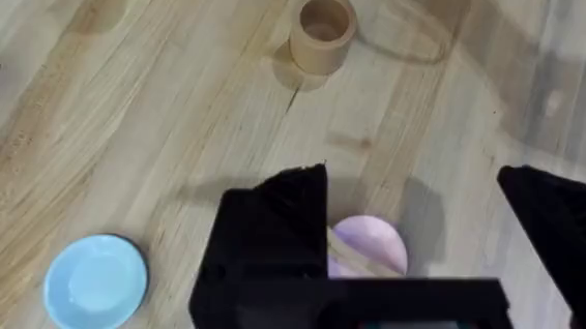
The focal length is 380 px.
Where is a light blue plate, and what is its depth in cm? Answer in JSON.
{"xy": [95, 283], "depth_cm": 31.4}
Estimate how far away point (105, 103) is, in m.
0.35
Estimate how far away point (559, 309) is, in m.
0.36
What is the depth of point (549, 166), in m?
0.39
